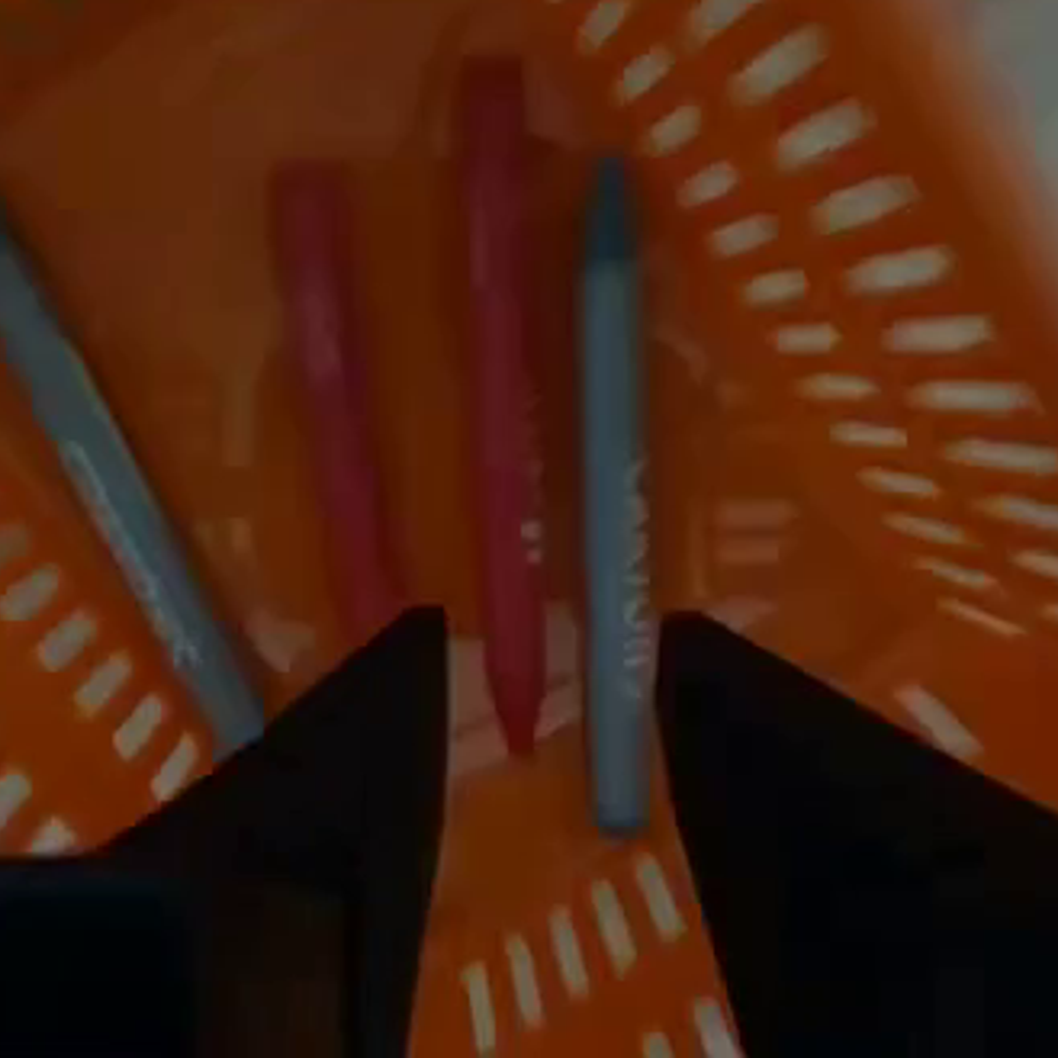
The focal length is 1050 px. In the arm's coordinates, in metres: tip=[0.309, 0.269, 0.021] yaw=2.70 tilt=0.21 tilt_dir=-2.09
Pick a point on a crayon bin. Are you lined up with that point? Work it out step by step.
Crayon bin: at (892, 384)
Spot straight below the gripper: (552, 609)
Offset right in the picture ≈ 0.033 m
Offset up in the picture ≈ 0.030 m
Picture right, in the arm's axes = (cos(yaw), sin(yaw)) = (cos(2.70), sin(2.70)) = (-0.904, 0.427)
Picture up, in the arm's axes = (-sin(yaw), cos(yaw)) = (-0.427, -0.904)
Move = offset right × picture right + offset up × picture up = 0.033 × (-0.904, 0.427) + 0.030 × (-0.427, -0.904) = (-0.043, -0.013) m
Goal = tip + move = (0.309, 0.269) + (-0.043, -0.013) = (0.266, 0.256) m
Distance to move = √((-0.043)² + (-0.013)²) = 0.045 m
Lined up (within 0.02 m)? 0.045 ≥ 0.02, so no
